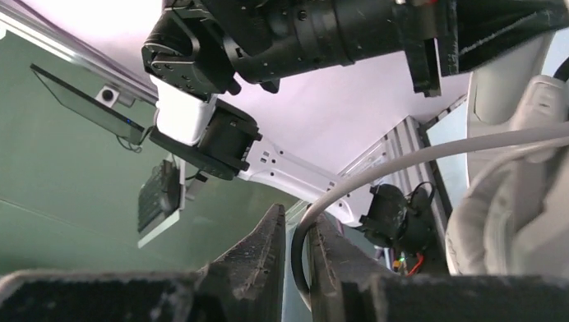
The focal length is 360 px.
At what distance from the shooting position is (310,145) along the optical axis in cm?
88.9

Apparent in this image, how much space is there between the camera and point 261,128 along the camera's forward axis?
866 millimetres

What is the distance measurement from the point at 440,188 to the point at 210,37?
0.527 m

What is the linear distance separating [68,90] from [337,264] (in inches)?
30.56

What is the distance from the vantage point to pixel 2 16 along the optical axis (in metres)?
0.679

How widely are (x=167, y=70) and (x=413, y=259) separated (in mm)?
503

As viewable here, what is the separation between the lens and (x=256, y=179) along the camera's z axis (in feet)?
1.667

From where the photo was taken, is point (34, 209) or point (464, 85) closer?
point (464, 85)

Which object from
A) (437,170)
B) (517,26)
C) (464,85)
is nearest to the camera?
(517,26)

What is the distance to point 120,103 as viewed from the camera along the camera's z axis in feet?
2.560

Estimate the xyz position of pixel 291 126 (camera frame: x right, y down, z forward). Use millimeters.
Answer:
(17, -81, 852)

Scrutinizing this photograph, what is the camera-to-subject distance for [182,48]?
0.242 meters

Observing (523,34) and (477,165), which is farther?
(477,165)

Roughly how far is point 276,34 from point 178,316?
197 millimetres

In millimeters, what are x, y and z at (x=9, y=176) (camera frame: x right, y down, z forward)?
(-1012, 56, 1324)

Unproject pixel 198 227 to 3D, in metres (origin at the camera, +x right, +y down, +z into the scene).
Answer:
(-0.371, 0.288, 1.544)

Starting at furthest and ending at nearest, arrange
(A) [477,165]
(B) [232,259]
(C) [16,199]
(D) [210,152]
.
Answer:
(C) [16,199] > (D) [210,152] > (A) [477,165] > (B) [232,259]

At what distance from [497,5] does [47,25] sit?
0.813m

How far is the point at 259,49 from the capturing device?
21.6cm

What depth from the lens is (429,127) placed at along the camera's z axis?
74.2 centimetres

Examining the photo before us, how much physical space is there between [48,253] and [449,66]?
1.944 metres

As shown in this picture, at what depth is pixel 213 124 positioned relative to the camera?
495mm

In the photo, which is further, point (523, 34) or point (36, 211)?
point (36, 211)
